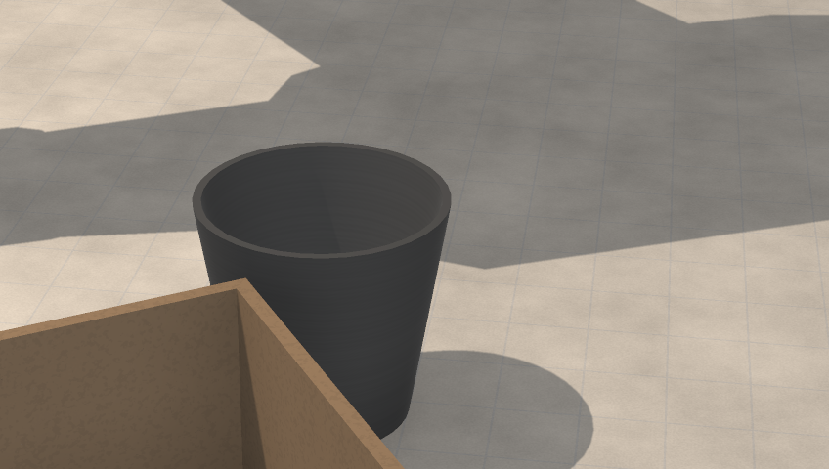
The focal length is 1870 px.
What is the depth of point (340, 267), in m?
0.601
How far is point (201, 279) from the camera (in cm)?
75.5
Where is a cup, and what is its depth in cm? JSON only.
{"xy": [335, 292], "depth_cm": 60.7}
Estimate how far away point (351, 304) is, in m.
0.611
